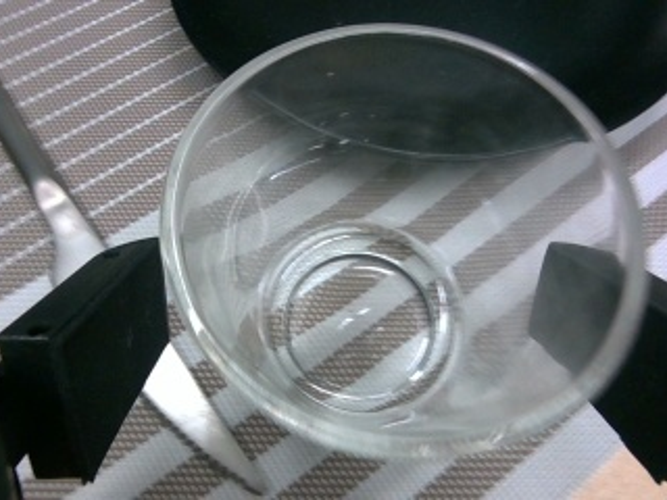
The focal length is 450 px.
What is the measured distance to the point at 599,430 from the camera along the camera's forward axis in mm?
137

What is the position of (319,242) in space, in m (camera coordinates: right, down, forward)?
(-0.005, -0.003, 0.156)

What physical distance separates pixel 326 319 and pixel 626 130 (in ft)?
0.448

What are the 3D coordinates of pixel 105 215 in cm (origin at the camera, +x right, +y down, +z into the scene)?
(-8.2, -1.2, 15.9)

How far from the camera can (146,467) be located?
0.129 metres

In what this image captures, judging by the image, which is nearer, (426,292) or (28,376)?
(28,376)

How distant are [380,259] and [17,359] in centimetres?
11.3

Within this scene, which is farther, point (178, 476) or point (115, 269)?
point (178, 476)

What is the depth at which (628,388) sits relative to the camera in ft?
0.256

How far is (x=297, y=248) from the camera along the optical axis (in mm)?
154

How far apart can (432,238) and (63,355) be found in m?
0.122

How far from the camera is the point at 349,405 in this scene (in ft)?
0.449

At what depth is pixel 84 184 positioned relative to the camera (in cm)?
16.3

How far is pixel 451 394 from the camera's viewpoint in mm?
123

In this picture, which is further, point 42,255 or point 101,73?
point 101,73

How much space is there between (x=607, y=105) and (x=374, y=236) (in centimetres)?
9.2

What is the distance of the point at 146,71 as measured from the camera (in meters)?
0.183
